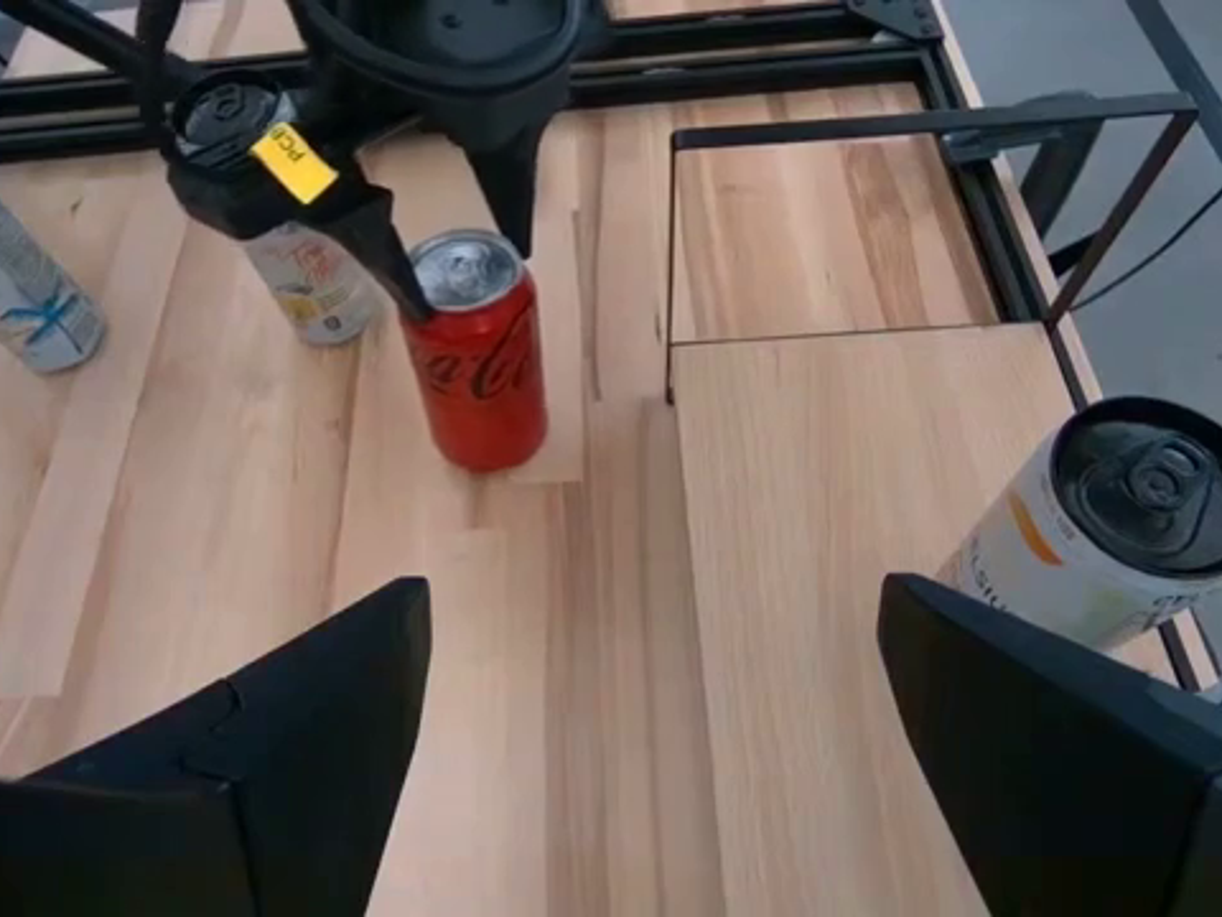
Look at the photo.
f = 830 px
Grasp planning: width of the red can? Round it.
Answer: About 0.06 m.
